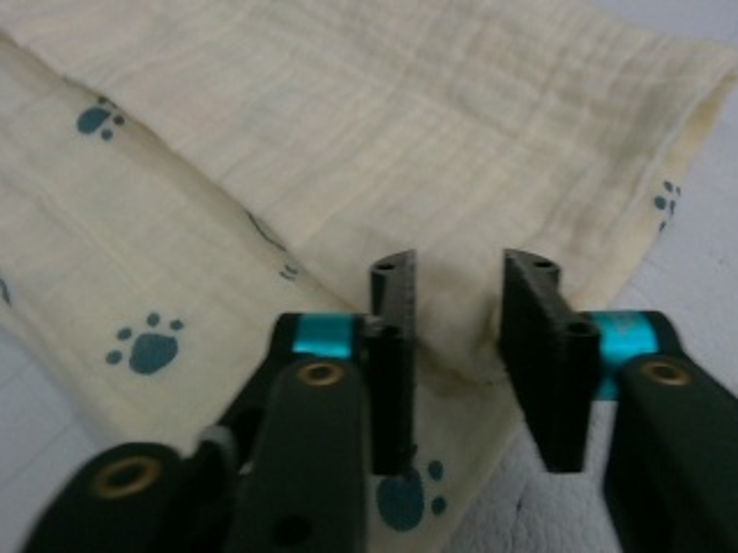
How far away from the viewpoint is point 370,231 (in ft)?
0.364

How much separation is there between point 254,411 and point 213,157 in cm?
9.1

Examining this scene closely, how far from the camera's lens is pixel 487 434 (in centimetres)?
10.3

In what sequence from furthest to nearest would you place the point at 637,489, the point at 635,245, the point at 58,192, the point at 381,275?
the point at 58,192, the point at 635,245, the point at 381,275, the point at 637,489

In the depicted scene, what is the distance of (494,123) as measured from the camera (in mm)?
130

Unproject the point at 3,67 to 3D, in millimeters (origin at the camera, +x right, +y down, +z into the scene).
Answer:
(-115, -66, 167)

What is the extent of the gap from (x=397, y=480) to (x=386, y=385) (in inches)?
1.47

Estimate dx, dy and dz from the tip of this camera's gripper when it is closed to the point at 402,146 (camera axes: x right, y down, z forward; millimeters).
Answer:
(-9, -40, 18)

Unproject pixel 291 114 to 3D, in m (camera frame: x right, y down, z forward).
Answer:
(-0.021, -0.045, 0.141)

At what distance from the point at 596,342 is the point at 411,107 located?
9.2 cm

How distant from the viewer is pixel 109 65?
16.1cm

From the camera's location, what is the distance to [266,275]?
0.362 ft

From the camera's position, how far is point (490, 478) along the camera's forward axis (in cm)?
9.9

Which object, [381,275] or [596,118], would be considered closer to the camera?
[381,275]

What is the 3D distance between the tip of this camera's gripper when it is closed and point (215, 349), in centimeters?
5.2

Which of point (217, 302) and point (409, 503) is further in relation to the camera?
point (217, 302)

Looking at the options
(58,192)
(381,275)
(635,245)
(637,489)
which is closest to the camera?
(637,489)

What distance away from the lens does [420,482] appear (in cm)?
9.9

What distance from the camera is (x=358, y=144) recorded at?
0.131m

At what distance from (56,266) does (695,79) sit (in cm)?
15.7

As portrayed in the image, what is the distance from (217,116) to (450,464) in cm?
11.0

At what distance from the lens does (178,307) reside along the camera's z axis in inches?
4.78

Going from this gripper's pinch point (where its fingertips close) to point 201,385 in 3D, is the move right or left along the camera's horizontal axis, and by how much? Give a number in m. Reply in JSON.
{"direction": "left", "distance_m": 0.053}

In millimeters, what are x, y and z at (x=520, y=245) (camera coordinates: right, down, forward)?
(33, -7, 107)

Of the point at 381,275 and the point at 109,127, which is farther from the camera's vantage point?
the point at 109,127

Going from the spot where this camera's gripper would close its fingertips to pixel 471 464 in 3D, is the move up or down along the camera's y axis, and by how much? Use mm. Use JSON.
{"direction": "down", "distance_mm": 32}

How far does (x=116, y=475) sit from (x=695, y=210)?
0.460 ft
